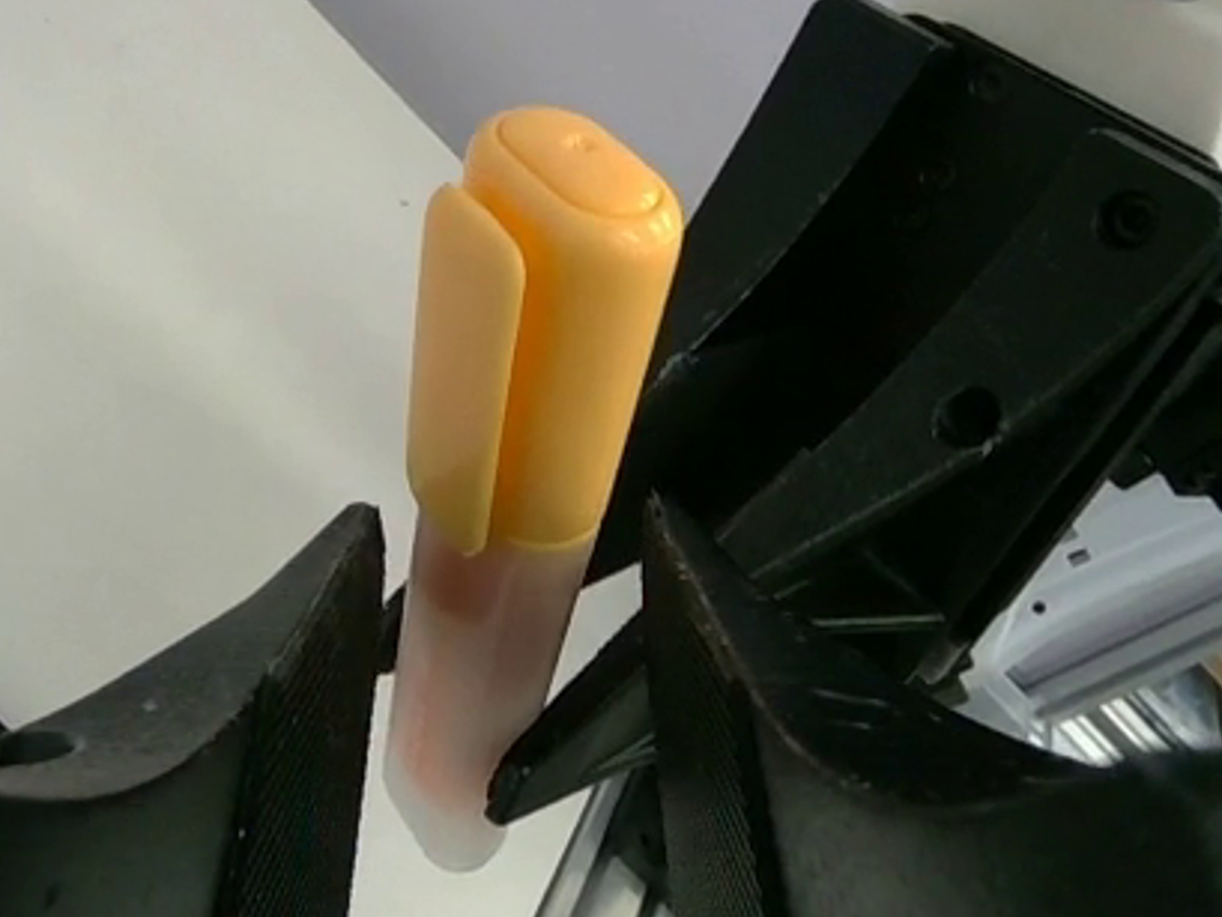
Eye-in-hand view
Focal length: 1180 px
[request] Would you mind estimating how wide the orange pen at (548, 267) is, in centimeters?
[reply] 2 centimeters
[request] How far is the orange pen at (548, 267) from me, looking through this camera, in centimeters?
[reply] 10 centimeters
